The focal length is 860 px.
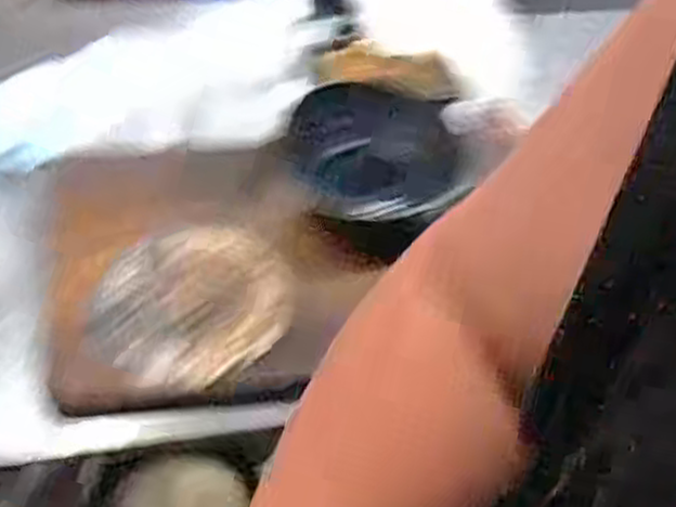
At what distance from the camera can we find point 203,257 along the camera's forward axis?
826mm

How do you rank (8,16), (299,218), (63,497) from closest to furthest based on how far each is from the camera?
(299,218) → (8,16) → (63,497)

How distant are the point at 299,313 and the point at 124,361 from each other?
16.4 centimetres

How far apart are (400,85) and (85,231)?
0.401m

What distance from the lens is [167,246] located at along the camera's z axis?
0.828 metres

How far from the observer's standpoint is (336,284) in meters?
0.838

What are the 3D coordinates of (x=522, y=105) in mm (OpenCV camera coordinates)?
(223, -179, 1035)

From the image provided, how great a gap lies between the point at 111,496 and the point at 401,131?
2.389 ft

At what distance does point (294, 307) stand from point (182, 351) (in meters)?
0.112

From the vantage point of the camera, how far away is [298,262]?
843mm

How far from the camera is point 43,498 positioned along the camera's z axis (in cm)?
127.8

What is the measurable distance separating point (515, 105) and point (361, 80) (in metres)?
0.192

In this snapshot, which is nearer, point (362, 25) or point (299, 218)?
point (299, 218)

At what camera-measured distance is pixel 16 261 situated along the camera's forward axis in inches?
36.24

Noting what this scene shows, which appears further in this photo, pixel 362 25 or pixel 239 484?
pixel 239 484

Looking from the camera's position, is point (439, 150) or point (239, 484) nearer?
point (439, 150)

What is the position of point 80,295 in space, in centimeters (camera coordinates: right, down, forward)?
(-23.5, 3.8, 78.4)

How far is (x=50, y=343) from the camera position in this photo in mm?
762

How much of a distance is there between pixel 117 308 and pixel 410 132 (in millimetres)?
380

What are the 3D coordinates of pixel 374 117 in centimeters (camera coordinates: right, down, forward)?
(4.0, -15.2, 95.5)

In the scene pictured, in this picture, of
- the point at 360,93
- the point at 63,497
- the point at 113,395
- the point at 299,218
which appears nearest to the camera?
the point at 113,395

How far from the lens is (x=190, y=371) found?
0.760 meters

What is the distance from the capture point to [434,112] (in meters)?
0.996
